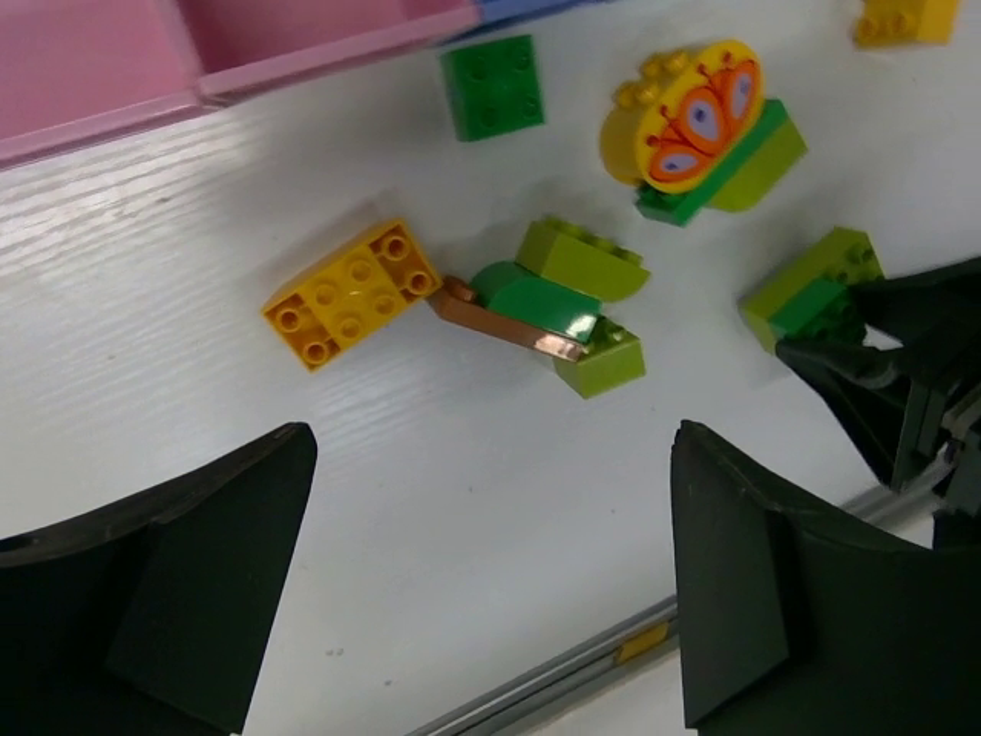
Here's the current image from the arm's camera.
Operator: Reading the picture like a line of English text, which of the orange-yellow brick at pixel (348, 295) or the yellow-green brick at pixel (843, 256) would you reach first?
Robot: The orange-yellow brick.
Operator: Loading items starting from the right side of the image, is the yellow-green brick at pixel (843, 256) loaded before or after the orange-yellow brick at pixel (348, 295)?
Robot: Before.
